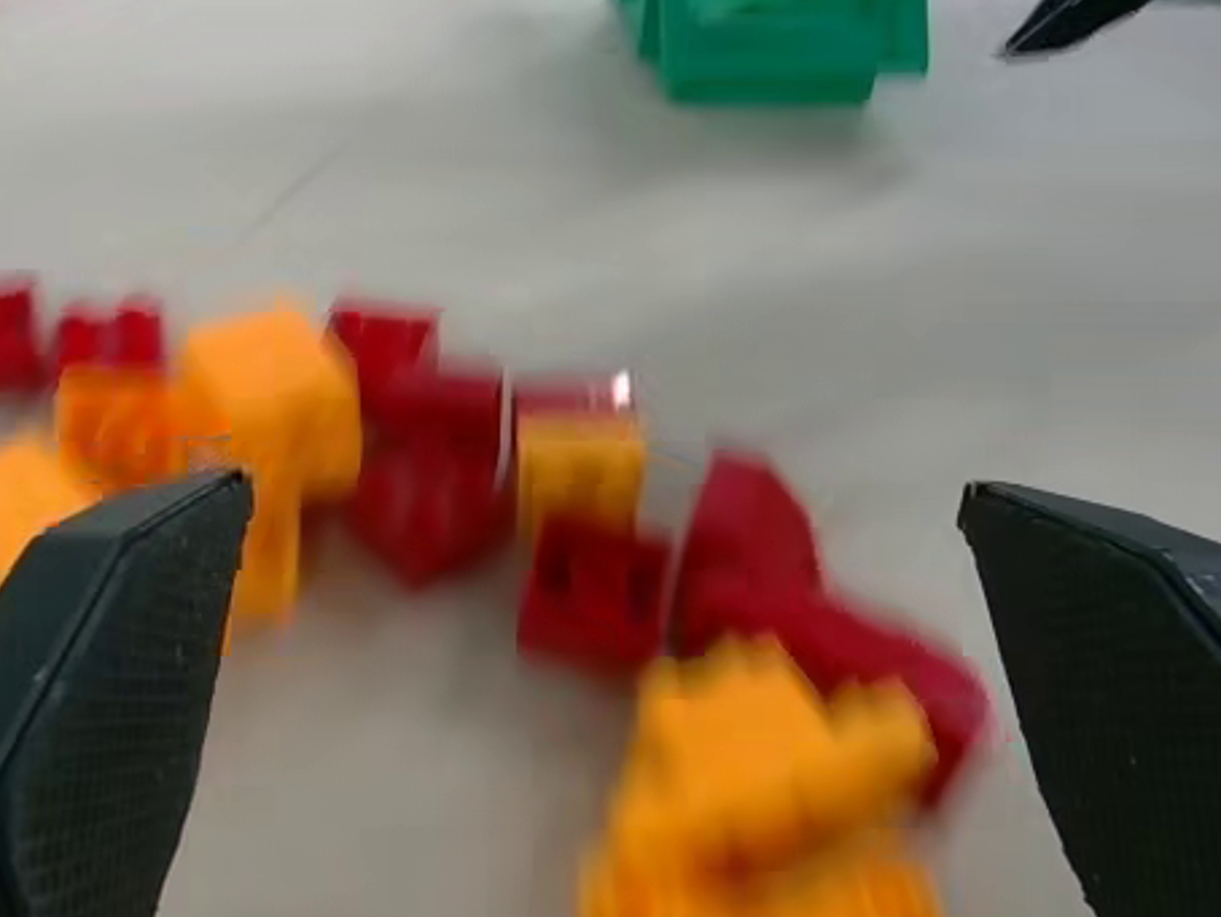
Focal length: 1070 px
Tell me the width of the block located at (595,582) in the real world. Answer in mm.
30 millimetres
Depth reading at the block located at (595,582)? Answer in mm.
233 millimetres
